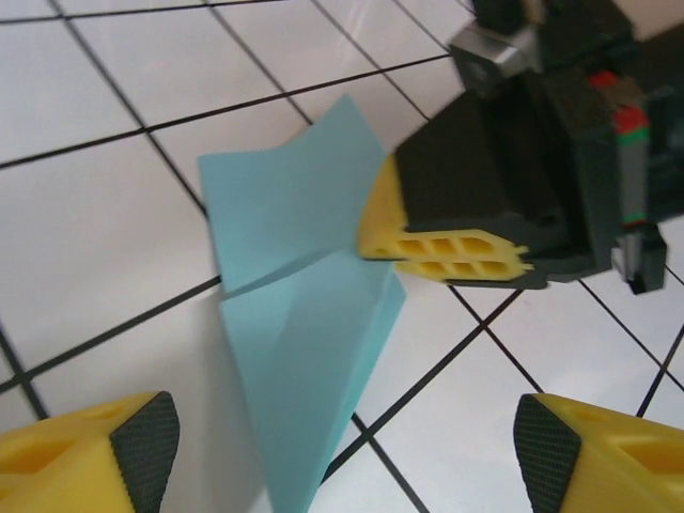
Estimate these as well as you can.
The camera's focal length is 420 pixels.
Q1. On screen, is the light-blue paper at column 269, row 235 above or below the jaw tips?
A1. Above.

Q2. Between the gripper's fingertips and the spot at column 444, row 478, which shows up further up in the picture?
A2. The gripper's fingertips.

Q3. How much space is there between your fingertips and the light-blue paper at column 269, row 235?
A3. Approximately 14.7 centimetres.

